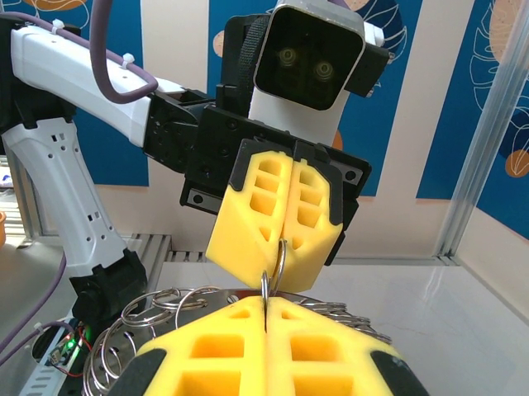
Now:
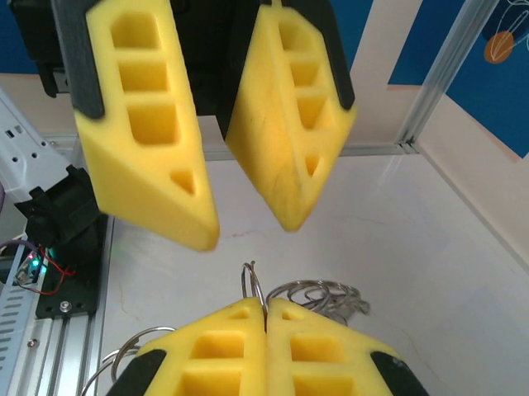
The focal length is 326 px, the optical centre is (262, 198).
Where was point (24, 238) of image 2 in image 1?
[66, 321]
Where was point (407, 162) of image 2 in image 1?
[447, 274]
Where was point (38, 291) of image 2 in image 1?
[66, 372]
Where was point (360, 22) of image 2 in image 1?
[382, 145]
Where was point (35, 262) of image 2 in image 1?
[71, 344]
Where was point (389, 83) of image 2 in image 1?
[417, 197]
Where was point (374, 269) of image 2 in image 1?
hidden
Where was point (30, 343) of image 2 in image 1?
out of view
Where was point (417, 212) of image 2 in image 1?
[463, 324]
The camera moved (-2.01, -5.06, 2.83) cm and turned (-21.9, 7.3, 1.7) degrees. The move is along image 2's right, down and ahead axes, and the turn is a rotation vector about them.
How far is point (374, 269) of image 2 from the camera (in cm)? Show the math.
Same point in image 1: hidden, so can't triangulate
Estimated depth ≈ 53.9 cm
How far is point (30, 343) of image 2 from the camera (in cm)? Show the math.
Same point in image 1: out of view, so can't triangulate
Estimated depth ≈ 38.6 cm
